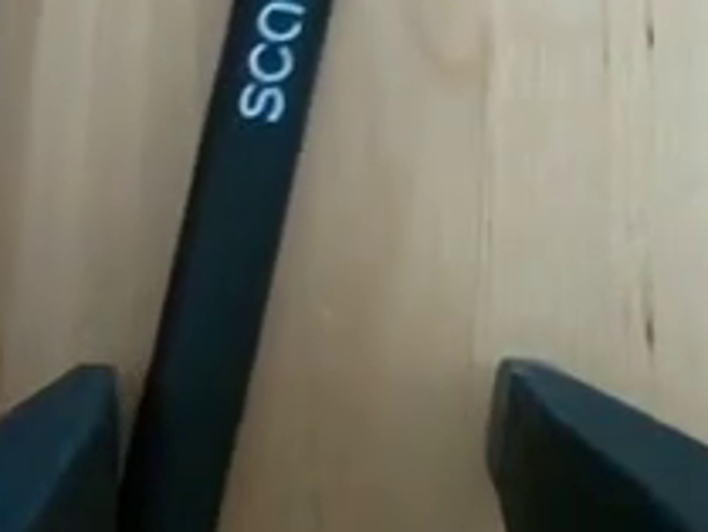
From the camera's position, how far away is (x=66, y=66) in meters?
0.100

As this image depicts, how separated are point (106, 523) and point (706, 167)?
0.205ft

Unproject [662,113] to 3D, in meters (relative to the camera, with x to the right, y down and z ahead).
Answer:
(0.027, -0.014, 0.105)

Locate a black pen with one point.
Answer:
[248,120]

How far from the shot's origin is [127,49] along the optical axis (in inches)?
3.95

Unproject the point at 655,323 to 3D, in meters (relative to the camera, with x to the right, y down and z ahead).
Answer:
(0.026, 0.005, 0.104)

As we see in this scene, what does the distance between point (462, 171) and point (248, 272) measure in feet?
0.074

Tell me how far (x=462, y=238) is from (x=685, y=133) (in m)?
0.023

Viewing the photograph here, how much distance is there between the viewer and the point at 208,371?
0.094 meters

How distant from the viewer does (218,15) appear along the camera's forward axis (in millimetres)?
102

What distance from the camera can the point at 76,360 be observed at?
9.8cm

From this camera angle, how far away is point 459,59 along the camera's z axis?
0.104m

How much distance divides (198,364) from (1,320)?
0.063 feet

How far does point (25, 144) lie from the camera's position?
99 mm

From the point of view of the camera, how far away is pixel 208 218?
3.73 inches
